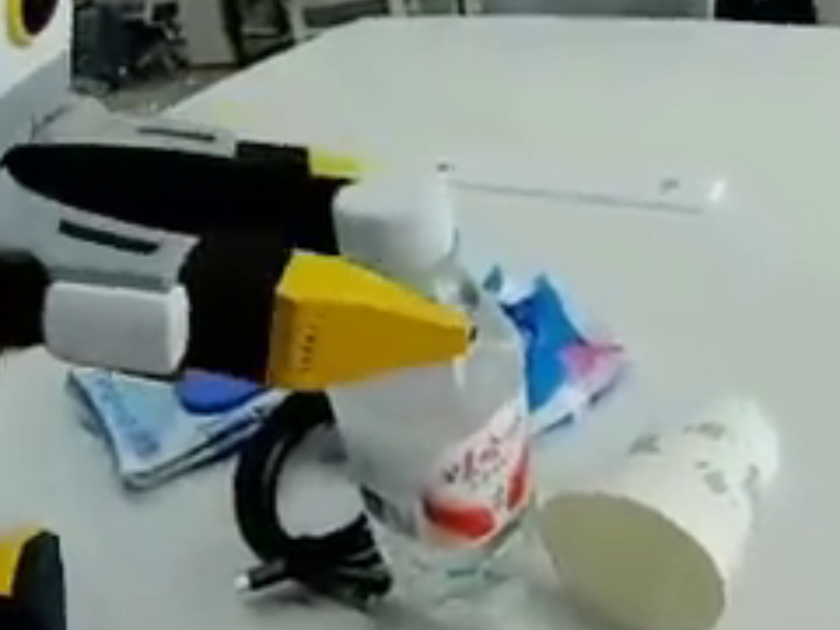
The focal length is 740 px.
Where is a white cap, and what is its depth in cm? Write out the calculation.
Location: (390, 218)
Opposite edges: (337, 229), (453, 229)
Span in pixels = 453 - 337 = 116 px
Physical span ≈ 3.0 cm
Depth = focal length * physical span / span in pixels = 740 * 3.0 / 116 = 19.1 cm
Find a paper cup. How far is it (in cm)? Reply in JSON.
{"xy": [649, 547], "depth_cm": 22.7}
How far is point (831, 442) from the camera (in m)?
0.32
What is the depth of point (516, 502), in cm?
24.4
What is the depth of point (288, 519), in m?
0.33
